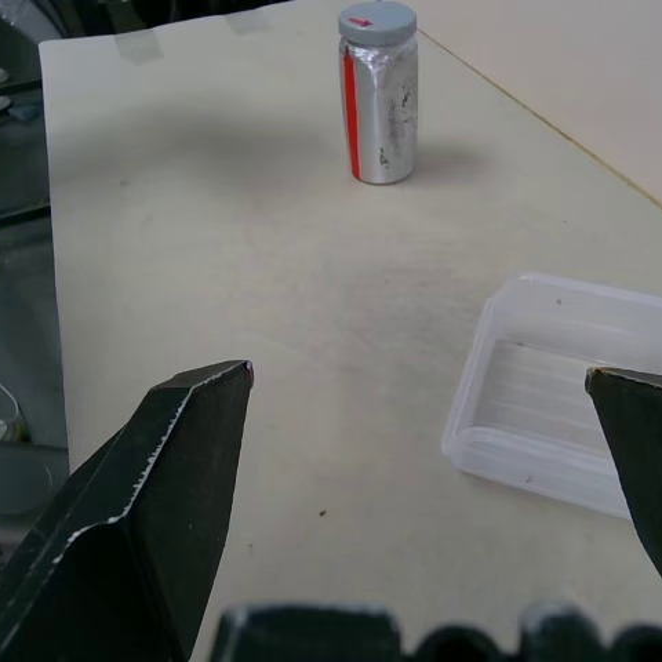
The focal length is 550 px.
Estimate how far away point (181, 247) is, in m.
0.360
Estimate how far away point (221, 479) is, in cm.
8.5
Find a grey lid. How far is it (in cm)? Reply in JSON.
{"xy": [367, 24], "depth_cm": 33.3}
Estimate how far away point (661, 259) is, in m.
0.333
